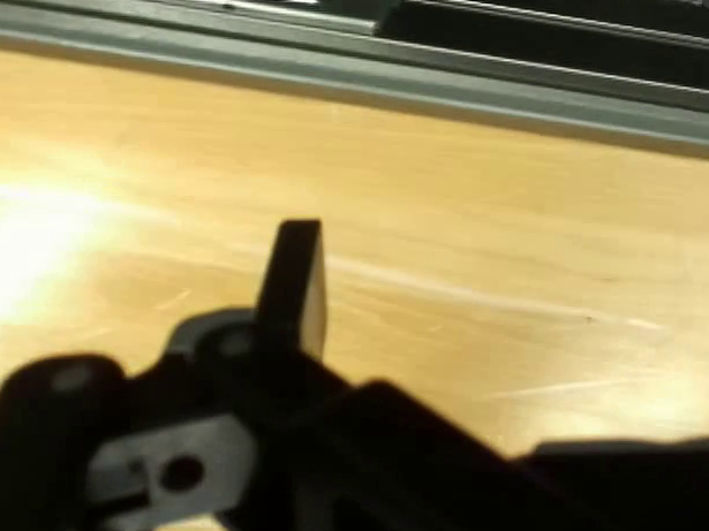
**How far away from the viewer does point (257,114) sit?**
35.2 centimeters

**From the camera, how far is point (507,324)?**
38.4 centimeters

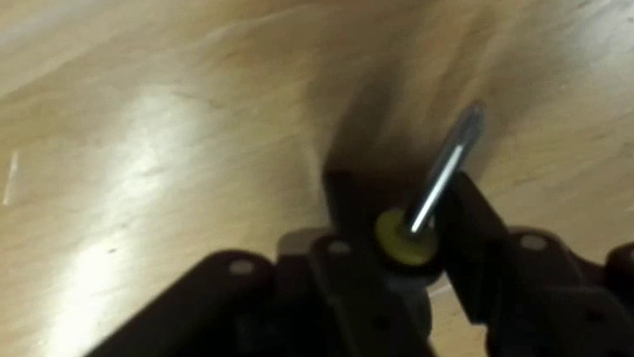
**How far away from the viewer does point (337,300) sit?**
10.1 centimeters

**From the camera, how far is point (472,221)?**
13.4 centimeters

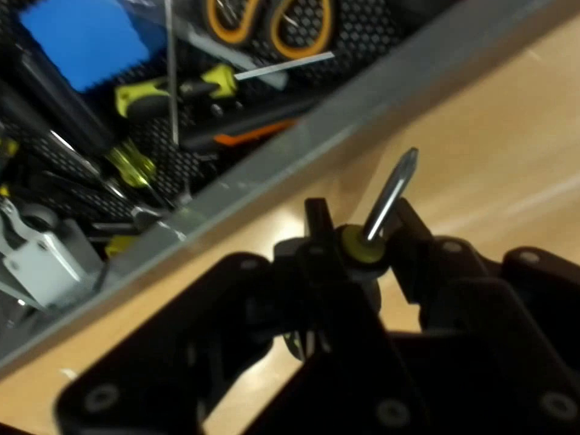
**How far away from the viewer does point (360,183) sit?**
21.1 centimeters

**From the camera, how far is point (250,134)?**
28.8 centimeters

